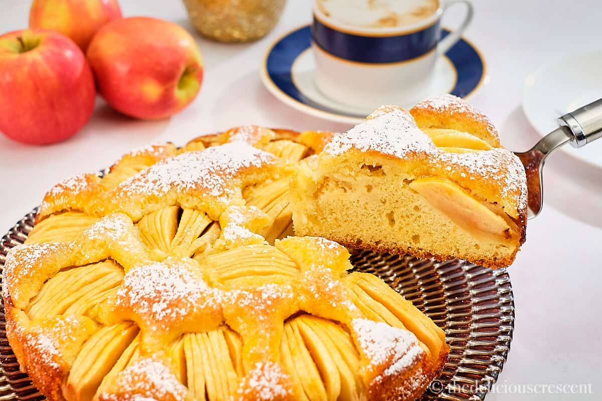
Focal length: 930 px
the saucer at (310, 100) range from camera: 60cm.
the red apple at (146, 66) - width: 8cm.
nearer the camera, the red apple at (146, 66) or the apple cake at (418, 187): The apple cake.
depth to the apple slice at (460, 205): 44cm.
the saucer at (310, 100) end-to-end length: 15cm.
